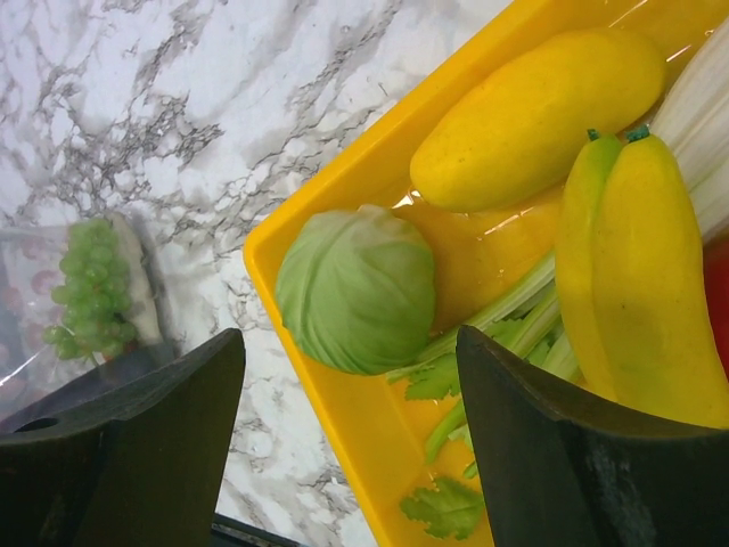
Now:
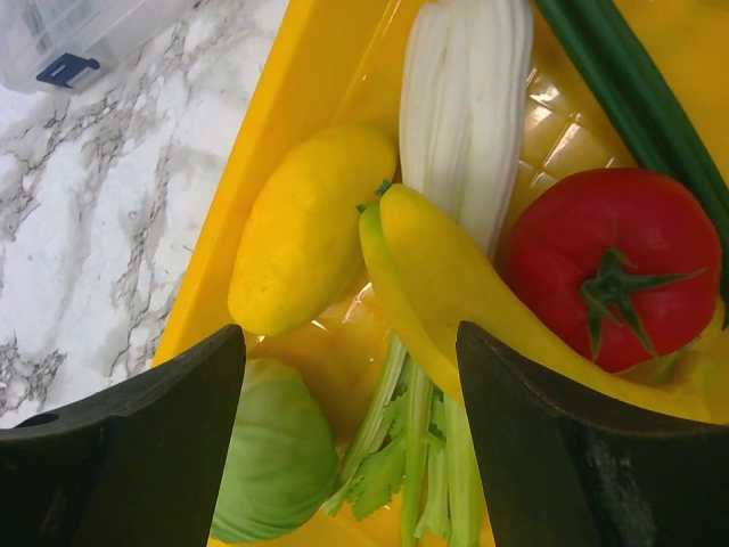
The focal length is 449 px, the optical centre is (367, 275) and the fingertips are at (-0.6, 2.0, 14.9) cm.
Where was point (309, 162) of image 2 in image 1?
[578, 56]
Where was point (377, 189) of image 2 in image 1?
[629, 130]
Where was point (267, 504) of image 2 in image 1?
[360, 342]
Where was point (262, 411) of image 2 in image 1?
[395, 266]
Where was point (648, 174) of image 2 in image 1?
out of view
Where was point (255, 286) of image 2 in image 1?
[454, 153]
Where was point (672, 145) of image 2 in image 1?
out of view
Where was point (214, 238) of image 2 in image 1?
[438, 88]
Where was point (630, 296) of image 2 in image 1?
out of view
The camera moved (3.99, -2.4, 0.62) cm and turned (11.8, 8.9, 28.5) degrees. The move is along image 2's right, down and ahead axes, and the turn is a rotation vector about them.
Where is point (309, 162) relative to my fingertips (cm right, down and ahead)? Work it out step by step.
Match in image 1: (578, 56)
Lens distortion: small
Without the rotation = (578, 56) rotated by (-11.8, -8.9, -28.5) degrees = (396, 117)
Shift in x = 396 − 309 = 87 px
Pixels from centre = 396 − 367 = 29 px
Depth = (focal length × move right − pixels from centre × move ahead) ÷ shift = (449 × 3.99 − 29 × 0.62) ÷ 87 = (1791.51 − 17.98) ÷ 87 = 1773.53 ÷ 87 = 20.4 cm
Right of the camera = (x − centre x) × depth ÷ focal length = (309 − 367) × 20.4 ÷ 449 = -2.6 cm
Down from the camera = (y − centre y) × depth ÷ focal length = (162 − 275) × 20.4 ÷ 449 = -5.1 cm
From the fingertips = (right, down, depth) − fingertips = (-2.6, -5.1, 20.4) − (-0.6, 2.0, 14.9) = (-2.0, -7.1, 5.5) cm
Would the fingertips close on that exact spot? no
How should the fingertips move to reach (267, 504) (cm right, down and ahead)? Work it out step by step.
Match in image 1: (360, 342)
Lens distortion: small
Without the rotation = (360, 342) rotated by (-11.8, -8.9, -28.5) degrees = (349, 451)
Shift in x = 349 − 267 = 82 px
Pixels from centre = 349 − 367 = -18 px
Depth = (focal length × move right − pixels from centre × move ahead) ÷ shift = (449 × 3.99 − (-18) × 0.62) ÷ 82 = (1791.51 − (-11.16)) ÷ 82 = 1802.67 ÷ 82 = 22.0 cm
Right of the camera = (x − centre x) × depth ÷ focal length = (267 − 367) × 22.0 ÷ 449 = -4.9 cm
Down from the camera = (y − centre y) × depth ÷ focal length = (504 − 275) × 22.0 ÷ 449 = 11.2 cm
From the fingertips = (right, down, depth) − fingertips = (-4.9, 11.2, 22.0) − (-0.6, 2.0, 14.9) = (-4.3, 9.2, 7.1) cm
Would the fingertips close on that exact spot? no
